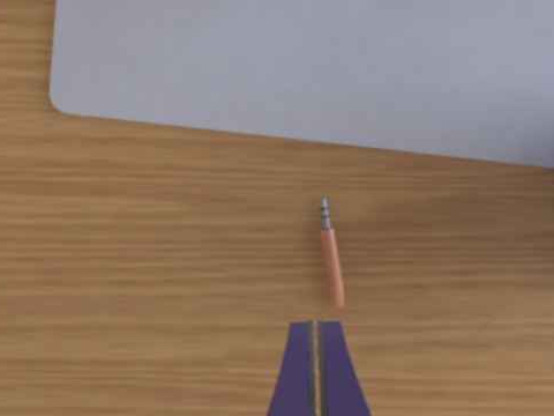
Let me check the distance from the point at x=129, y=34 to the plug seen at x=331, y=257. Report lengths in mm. Just about 130 mm.
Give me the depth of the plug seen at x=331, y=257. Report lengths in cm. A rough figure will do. That's 25 cm.
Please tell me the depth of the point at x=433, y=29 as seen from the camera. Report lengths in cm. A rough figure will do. Depth: 25 cm.
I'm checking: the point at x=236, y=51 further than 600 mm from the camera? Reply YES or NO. NO
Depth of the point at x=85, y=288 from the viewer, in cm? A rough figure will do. 25 cm from the camera.
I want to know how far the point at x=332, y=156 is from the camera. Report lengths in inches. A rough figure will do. About 10 in.
